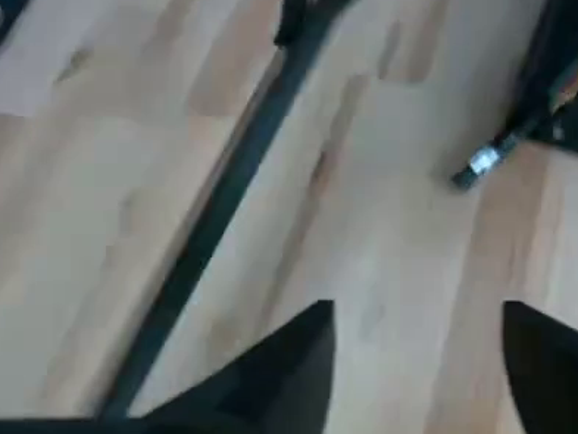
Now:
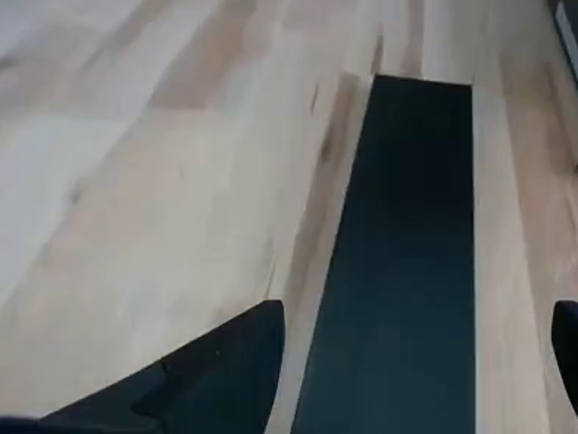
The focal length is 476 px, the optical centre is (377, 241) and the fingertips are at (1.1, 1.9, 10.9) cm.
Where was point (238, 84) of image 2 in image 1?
[260, 84]
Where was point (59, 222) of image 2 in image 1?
[112, 243]
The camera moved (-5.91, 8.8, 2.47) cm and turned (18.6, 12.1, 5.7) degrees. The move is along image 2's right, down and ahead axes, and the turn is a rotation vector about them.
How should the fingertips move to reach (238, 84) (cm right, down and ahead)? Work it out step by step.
In image 1: (260, 84)
Lens distortion: small
Corrected for the turn = (260, 84) rotated by (-18.6, -12.1, -5.7) degrees = (146, 256)
Disparity in y = 256 − 84 = 172 px
Pixels from centre = 256 − 241 = 15 px
Depth = (focal length × move down − pixels from centre × move ahead) / disparity = (476 × 8.8 − 15 × 2.47) / 172 = (4188.8 − 37.05) / 172 = 4151.75 / 172 = 24.1 cm
Right of the camera = (x − centre x) × depth / focal length = (238 − 377) × 24.1 / 476 = -7.0 cm
Down from the camera = (y − centre y) × depth / focal length = (84 − 241) × 24.1 / 476 = -7.9 cm
From the fingertips = (right, down, depth) − fingertips = (-7.0, -7.9, 24.1) − (1.1, 1.9, 10.9) = (-8.1, -9.8, 13.2) cm
Would closing now pinch that exact spot? no
